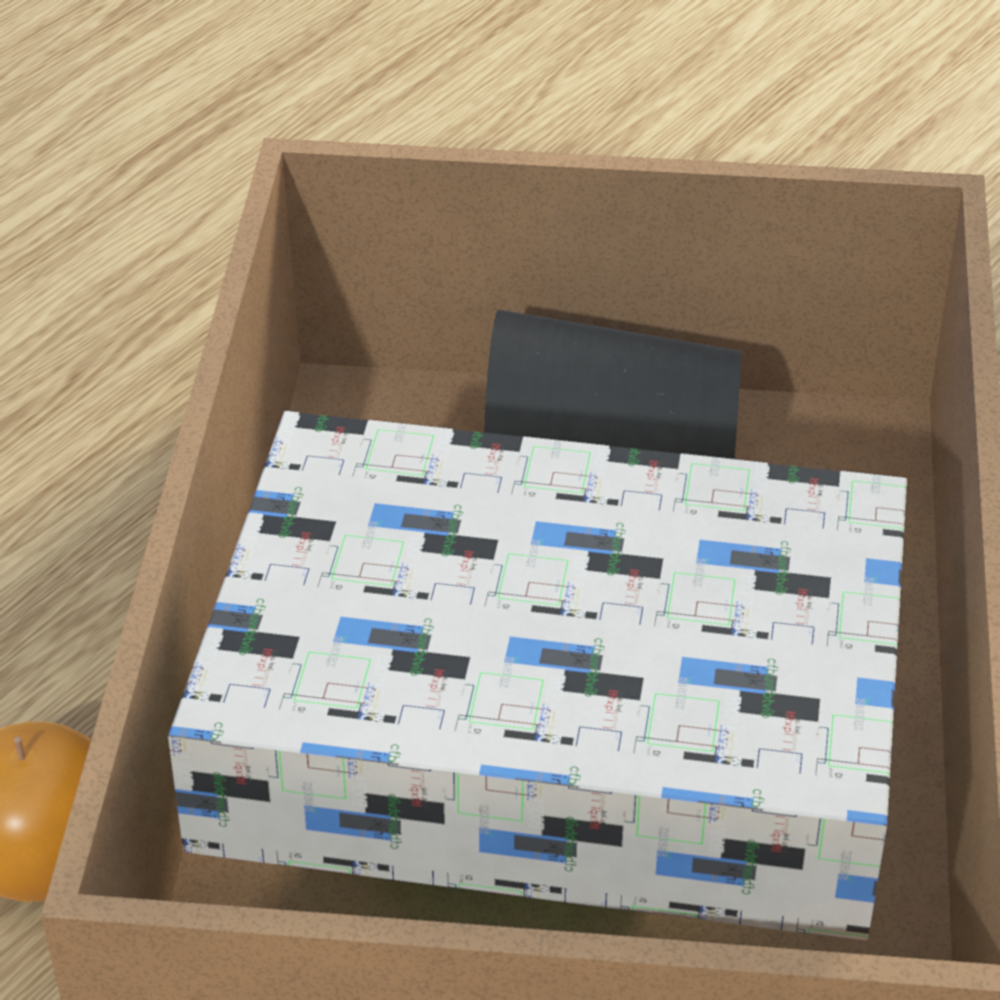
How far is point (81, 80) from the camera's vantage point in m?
1.259

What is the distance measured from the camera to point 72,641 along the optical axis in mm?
978

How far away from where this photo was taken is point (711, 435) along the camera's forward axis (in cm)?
98.3

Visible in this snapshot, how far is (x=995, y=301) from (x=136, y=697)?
1.641 feet

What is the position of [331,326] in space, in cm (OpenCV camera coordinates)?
(-7.5, -7.7, 107.6)

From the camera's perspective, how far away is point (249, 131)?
1225mm

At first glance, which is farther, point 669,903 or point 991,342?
point 991,342

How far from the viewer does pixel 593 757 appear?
745 millimetres

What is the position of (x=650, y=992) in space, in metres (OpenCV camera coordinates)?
(0.045, 0.149, 0.731)

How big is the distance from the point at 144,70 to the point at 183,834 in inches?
23.29

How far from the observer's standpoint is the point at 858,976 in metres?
0.716

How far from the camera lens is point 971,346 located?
920 millimetres

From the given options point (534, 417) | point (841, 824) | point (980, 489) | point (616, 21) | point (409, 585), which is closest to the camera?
point (841, 824)

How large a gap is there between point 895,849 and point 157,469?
36.2 centimetres

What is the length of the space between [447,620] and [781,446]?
0.995 ft

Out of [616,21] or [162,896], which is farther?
[616,21]

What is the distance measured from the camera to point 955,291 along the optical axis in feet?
3.251
